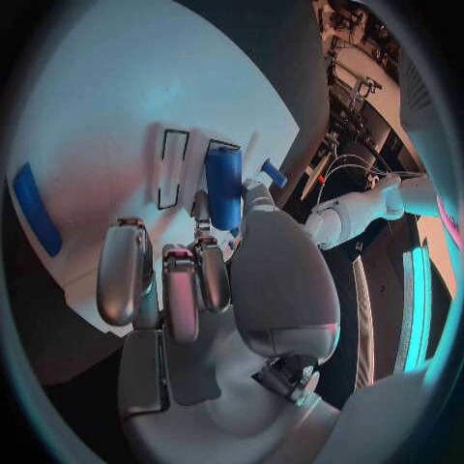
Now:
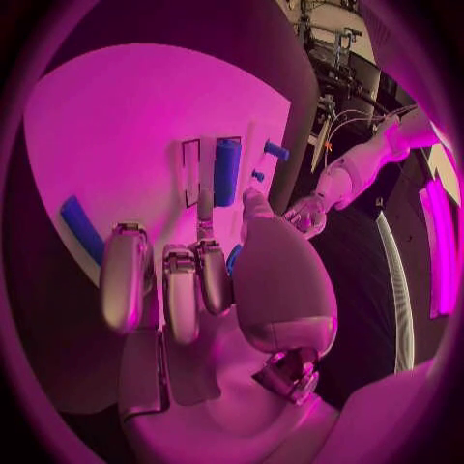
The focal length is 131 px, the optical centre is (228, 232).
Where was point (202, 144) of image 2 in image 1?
[192, 140]
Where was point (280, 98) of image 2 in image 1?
[290, 118]
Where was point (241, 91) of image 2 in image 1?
[252, 94]
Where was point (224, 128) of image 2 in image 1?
[223, 129]
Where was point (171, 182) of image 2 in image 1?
[145, 174]
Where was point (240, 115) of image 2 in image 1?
[244, 121]
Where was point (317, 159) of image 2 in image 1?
[309, 191]
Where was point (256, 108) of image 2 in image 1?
[264, 120]
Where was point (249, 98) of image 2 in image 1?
[259, 106]
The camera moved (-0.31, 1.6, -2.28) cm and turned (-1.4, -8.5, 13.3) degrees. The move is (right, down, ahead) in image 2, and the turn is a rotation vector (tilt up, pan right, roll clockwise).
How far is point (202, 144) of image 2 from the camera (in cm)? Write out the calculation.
In image 1: (192, 140)
Lens distortion: too large to triangulate
Depth by eye ≈ 11.0 cm
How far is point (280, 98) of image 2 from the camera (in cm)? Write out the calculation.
In image 1: (290, 118)
Lens distortion: too large to triangulate
Depth by eye ≈ 19.1 cm
